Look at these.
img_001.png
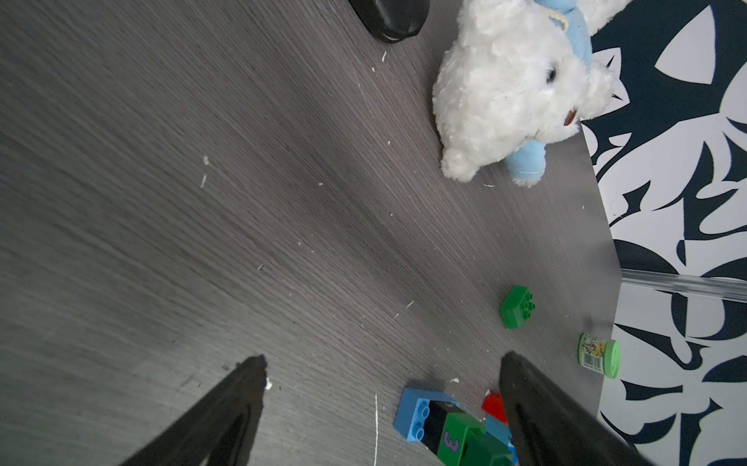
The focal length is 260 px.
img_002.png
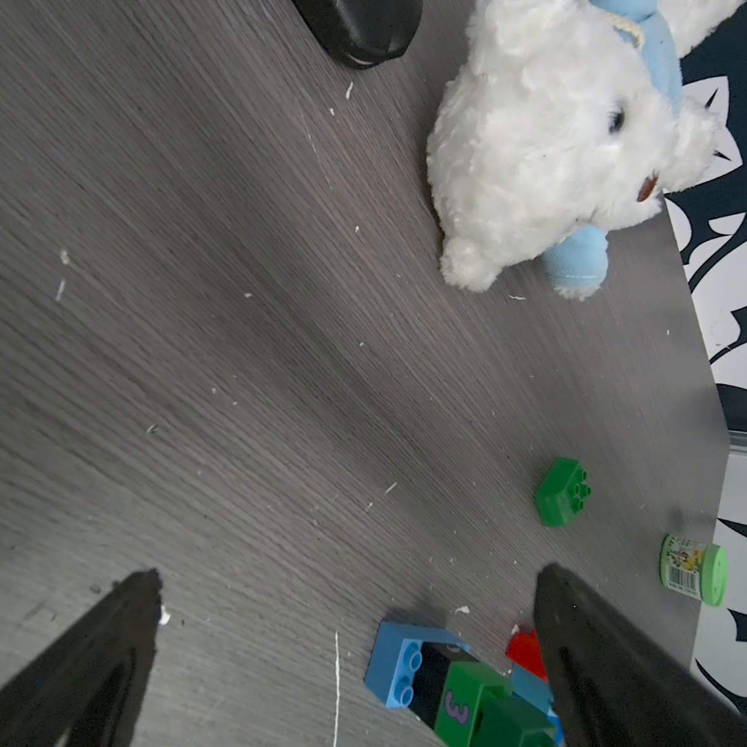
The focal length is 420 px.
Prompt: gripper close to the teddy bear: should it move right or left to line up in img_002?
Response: Right.

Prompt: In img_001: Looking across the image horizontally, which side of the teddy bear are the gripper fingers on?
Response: Left.

